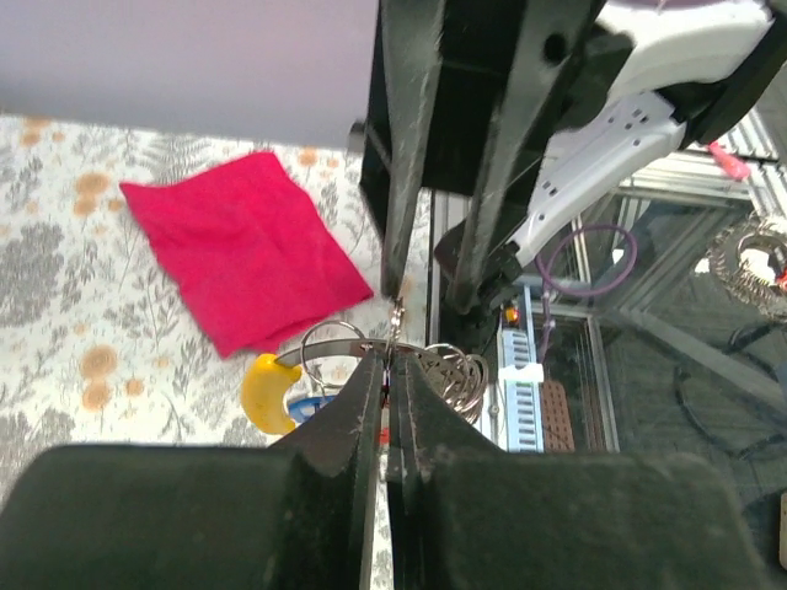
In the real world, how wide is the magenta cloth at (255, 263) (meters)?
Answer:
Around 0.204 m across.
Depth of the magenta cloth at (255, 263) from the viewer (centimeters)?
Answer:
Close to 58.2 cm.
